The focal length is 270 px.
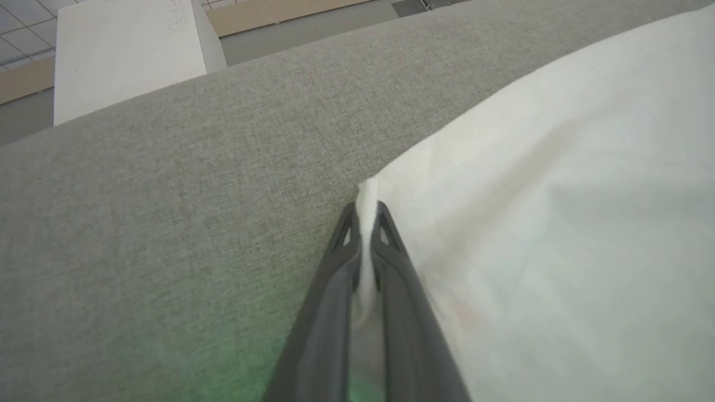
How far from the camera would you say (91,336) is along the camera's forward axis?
8.0 cm

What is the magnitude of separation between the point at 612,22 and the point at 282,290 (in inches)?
8.08

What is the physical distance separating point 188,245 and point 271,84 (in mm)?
74

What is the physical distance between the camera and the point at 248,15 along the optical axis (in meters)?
0.566

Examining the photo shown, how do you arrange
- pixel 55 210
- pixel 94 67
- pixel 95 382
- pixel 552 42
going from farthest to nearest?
1. pixel 94 67
2. pixel 552 42
3. pixel 55 210
4. pixel 95 382

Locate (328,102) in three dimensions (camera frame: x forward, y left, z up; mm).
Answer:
(113, 12, 37)

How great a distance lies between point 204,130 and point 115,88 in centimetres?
40.7

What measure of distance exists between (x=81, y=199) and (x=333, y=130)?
0.098m

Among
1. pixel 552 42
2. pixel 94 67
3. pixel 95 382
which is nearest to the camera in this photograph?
pixel 95 382

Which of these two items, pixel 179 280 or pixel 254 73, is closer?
pixel 179 280

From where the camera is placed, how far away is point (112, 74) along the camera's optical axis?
383 millimetres

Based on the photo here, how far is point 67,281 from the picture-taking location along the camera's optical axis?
8.6cm

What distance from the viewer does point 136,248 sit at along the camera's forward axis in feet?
0.297

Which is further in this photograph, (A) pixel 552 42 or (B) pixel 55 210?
(A) pixel 552 42

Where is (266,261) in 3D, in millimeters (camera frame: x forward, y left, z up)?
(88, 29, -23)

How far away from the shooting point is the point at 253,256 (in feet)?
0.292

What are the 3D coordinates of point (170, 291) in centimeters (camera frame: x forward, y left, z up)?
(8.5, 6.0, -3.2)

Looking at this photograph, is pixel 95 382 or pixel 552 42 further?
pixel 552 42

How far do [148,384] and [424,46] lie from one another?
0.544 feet

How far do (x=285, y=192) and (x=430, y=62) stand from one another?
0.088 metres

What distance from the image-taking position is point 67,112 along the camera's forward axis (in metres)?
0.363

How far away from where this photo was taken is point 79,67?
0.388 metres

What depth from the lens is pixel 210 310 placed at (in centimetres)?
8.3
